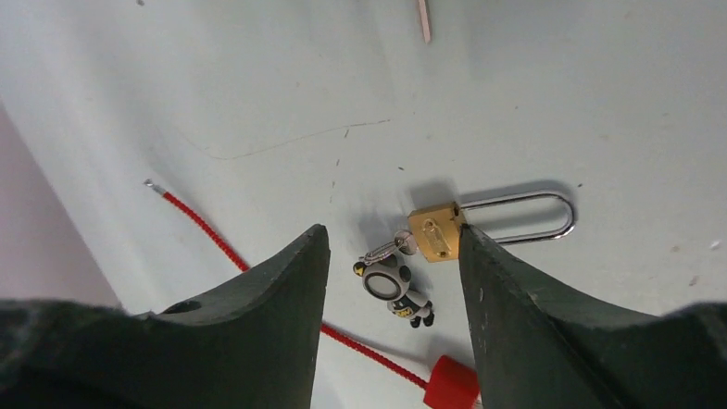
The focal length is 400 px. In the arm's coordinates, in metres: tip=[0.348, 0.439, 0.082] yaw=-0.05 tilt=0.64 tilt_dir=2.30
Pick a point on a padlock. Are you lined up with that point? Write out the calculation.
Padlock: at (437, 221)
Where the gripper would land, going straight down: (452, 175)
Error right in the image ≈ -0.003 m
Error up in the image ≈ -0.021 m
Image right, in the arm's axes = (cos(yaw), sin(yaw)) = (cos(-0.05), sin(-0.05)) = (0.999, -0.050)
Image up, in the arm's axes = (-sin(yaw), cos(yaw)) = (0.050, 0.999)
Move = error right × image right + error up × image up = -0.003 × (0.999, -0.050) + (-0.021) × (0.050, 0.999) = (-0.004, -0.021) m
Target = tip + move = (0.348, 0.439) + (-0.004, -0.021) = (0.344, 0.418) m
Distance to move = √((-0.004)² + (-0.021)²) = 0.021 m
Lined up (within 0.02 m)? 0.021 ≥ 0.02, so no
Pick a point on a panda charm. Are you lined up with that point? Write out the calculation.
Panda charm: at (385, 275)
Where the gripper would land, going straight down: (452, 175)
Error right in the image ≈ -0.029 m
Error up in the image ≈ -0.059 m
Image right, in the arm's axes = (cos(yaw), sin(yaw)) = (cos(-0.05), sin(-0.05)) = (0.999, -0.050)
Image up, in the arm's axes = (-sin(yaw), cos(yaw)) = (0.050, 0.999)
Move = error right × image right + error up × image up = -0.029 × (0.999, -0.050) + (-0.059) × (0.050, 0.999) = (-0.032, -0.057) m
Target = tip + move = (0.348, 0.439) + (-0.032, -0.057) = (0.316, 0.382) m
Distance to move = √((-0.032)² + (-0.057)²) = 0.065 m
Lined up (within 0.02 m)? 0.065 ≥ 0.02, so no
